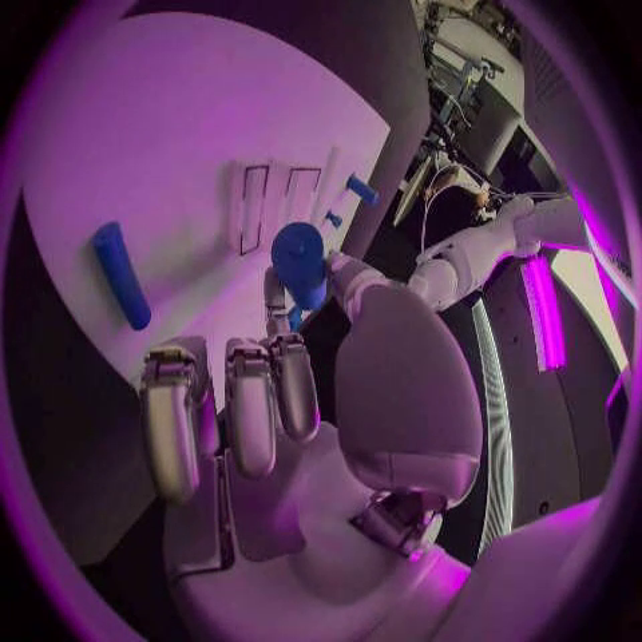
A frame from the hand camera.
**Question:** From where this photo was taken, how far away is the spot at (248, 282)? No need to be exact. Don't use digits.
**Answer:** one hundred seventy-two millimetres

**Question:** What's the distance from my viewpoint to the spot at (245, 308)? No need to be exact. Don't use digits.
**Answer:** one hundred ninety-four millimetres

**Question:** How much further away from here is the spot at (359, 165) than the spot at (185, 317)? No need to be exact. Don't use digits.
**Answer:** ninety-four millimetres

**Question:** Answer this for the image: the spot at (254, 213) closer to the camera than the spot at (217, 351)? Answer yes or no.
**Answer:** yes

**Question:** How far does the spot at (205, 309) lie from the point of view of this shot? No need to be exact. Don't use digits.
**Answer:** one hundred thirty-eight millimetres

